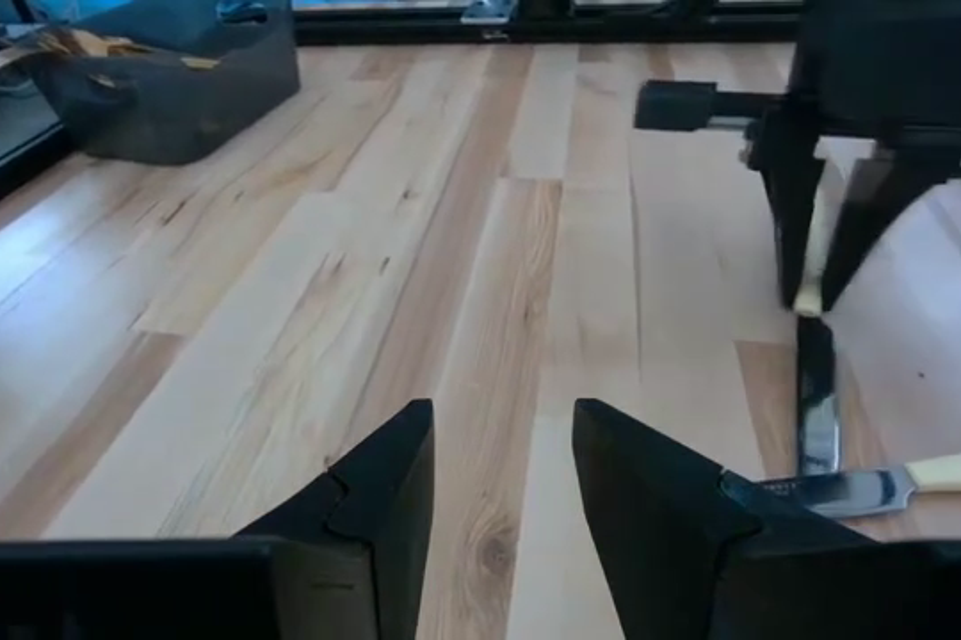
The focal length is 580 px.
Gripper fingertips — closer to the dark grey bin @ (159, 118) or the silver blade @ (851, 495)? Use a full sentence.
When the dark grey bin and the silver blade @ (851, 495) are compared by distance to the fingertips, the closer is the silver blade.
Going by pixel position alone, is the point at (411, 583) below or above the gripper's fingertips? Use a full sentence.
In the photo, the point at (411, 583) is below the gripper's fingertips.
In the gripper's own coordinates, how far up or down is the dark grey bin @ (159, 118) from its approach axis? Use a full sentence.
The TCP, moving up or down in the gripper's frame to center on the dark grey bin @ (159, 118), needs to go 55 mm up.
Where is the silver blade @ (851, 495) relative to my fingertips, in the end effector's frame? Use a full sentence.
In the tool frame, the offset from the fingertips to the silver blade @ (851, 495) is 132 mm right, 71 mm down and 75 mm forward.
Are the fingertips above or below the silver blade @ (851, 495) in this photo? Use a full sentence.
The fingertips appear above the silver blade @ (851, 495) in the photo.
